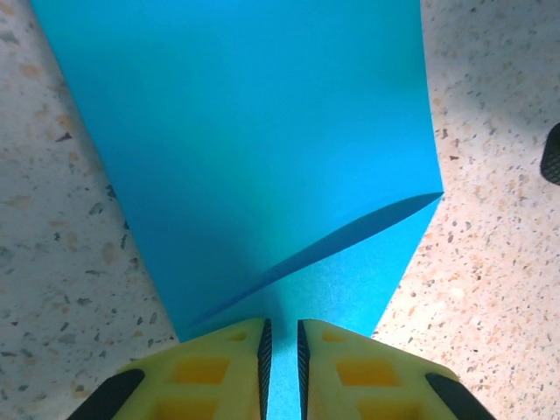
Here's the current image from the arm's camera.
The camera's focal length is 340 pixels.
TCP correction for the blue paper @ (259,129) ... 0.7 cm left / 5.1 cm up
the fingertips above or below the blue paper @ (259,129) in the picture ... below
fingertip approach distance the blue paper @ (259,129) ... 2.3 cm
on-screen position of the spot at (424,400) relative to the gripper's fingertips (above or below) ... below
